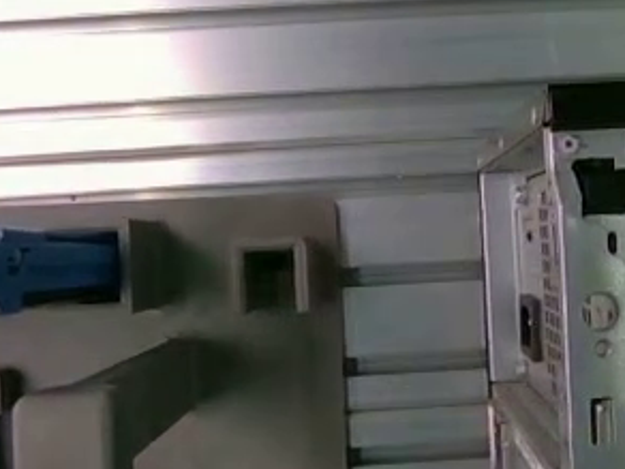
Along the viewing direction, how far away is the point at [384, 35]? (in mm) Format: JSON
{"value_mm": 378}
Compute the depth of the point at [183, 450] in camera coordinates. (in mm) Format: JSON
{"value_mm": 380}
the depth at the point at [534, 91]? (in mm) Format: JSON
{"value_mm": 372}
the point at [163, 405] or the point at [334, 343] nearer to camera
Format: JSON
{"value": "point at [163, 405]"}
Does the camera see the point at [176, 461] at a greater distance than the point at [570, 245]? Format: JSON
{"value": true}
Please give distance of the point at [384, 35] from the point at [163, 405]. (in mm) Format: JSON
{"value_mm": 184}
